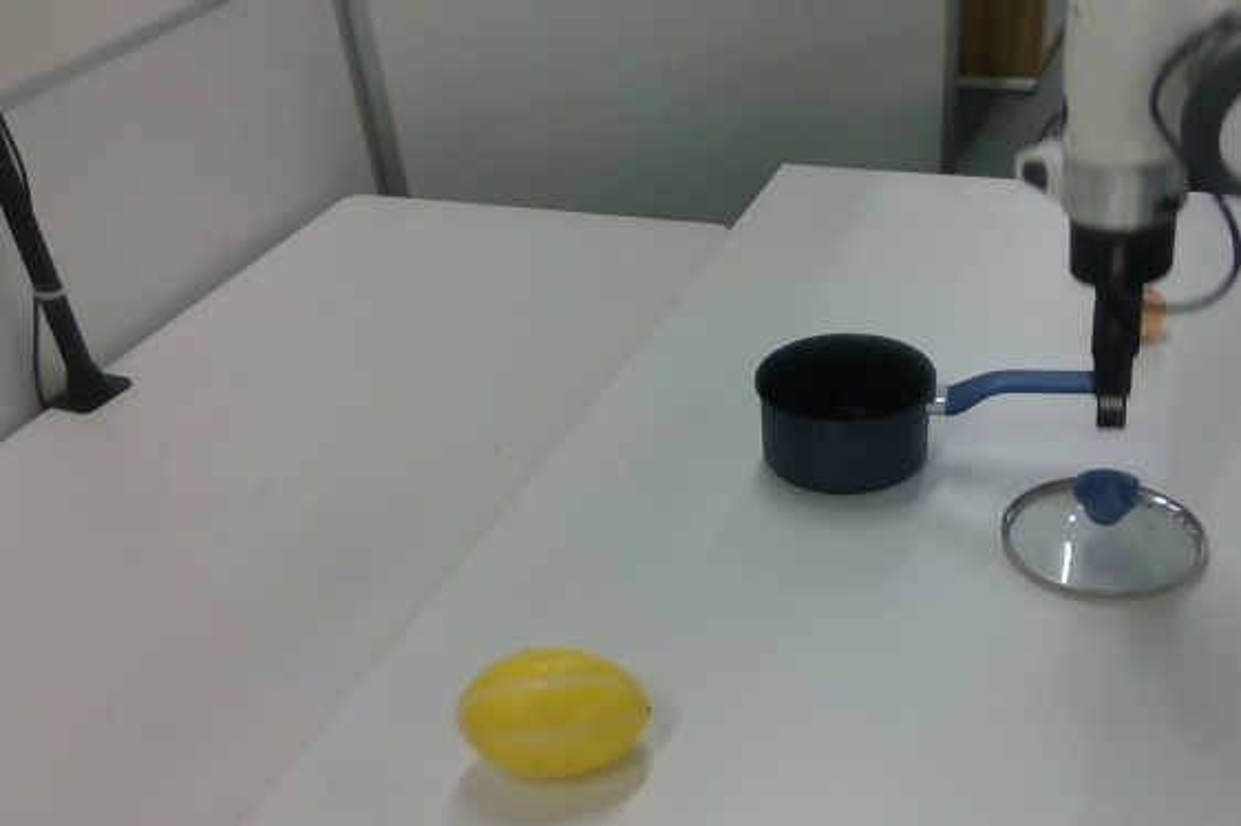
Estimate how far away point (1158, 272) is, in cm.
98.4
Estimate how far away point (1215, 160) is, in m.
0.825
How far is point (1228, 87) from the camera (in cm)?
80.1
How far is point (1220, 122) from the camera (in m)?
0.809
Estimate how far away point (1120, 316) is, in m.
0.992
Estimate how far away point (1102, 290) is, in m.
0.992
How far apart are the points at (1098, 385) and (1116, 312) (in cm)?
5.5
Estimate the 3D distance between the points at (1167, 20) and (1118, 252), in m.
0.165
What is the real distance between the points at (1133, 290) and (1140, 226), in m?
0.048
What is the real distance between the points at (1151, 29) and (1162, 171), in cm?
10.0
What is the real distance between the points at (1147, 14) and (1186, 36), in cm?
3.6
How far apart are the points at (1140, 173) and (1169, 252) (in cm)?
8.4
